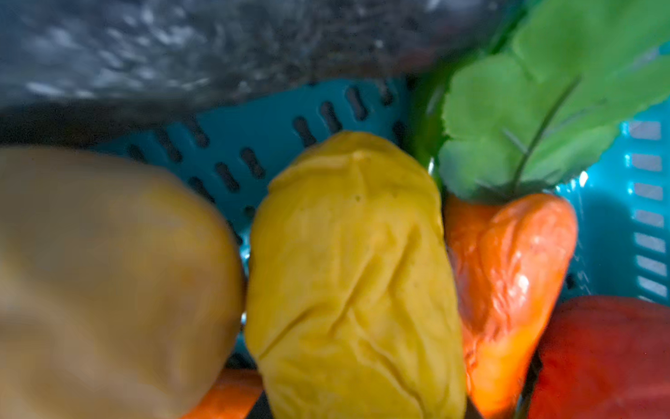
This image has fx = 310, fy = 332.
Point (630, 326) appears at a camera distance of 9.0 centimetres.
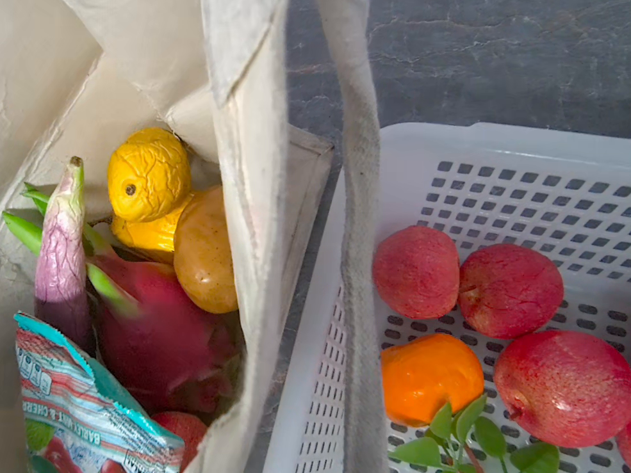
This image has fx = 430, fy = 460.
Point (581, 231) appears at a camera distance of 29.9 centimetres.
